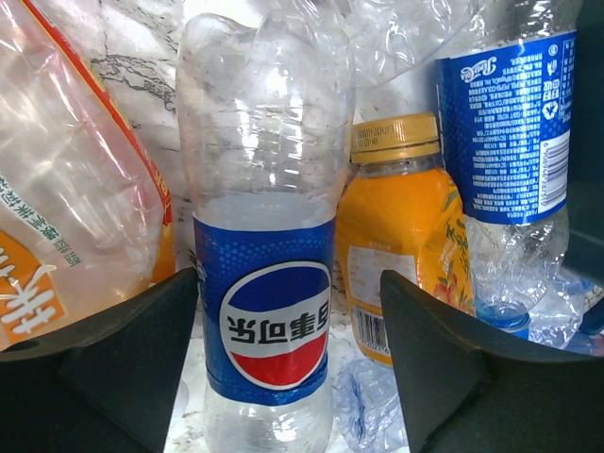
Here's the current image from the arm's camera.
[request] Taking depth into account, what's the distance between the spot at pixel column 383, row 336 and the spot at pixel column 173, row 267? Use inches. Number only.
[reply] 3.8
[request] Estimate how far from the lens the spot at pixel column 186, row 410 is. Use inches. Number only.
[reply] 7.9
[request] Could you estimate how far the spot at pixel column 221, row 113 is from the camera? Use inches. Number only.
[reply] 4.4
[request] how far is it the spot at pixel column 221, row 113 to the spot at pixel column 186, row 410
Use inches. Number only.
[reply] 6.5
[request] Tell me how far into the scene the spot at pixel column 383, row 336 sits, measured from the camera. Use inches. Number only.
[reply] 6.7
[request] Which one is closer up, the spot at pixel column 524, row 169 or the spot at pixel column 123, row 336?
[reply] spot at pixel column 123, row 336
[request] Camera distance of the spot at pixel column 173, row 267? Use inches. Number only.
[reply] 5.8
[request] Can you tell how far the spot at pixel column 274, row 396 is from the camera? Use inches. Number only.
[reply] 5.5
